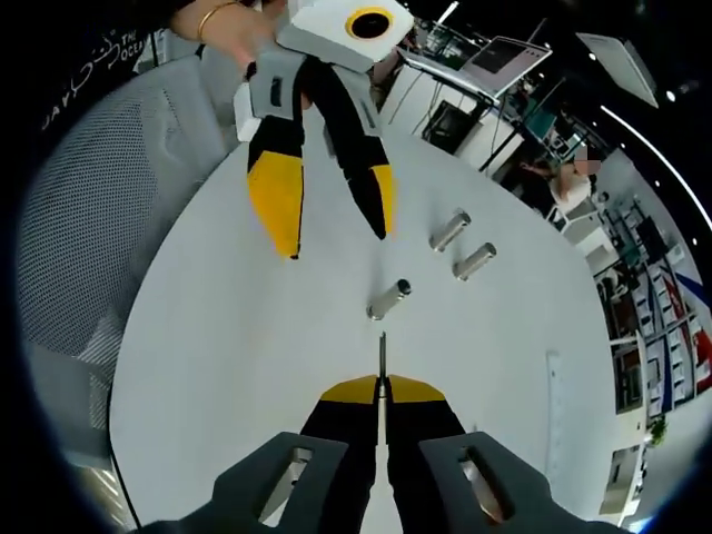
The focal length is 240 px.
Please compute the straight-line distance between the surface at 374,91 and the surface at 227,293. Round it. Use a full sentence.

Between the surface at 374,91 and the surface at 227,293, the distance is 138 inches.

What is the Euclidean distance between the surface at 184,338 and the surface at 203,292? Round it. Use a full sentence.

The 3D distance between the surface at 184,338 and the surface at 203,292 comes to 2 inches.

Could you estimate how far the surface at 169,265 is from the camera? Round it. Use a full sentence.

From the look of it, the surface at 169,265 is 7 inches from the camera.

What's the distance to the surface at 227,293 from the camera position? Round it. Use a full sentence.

The estimated depth of the surface at 227,293 from the camera is 7 inches.

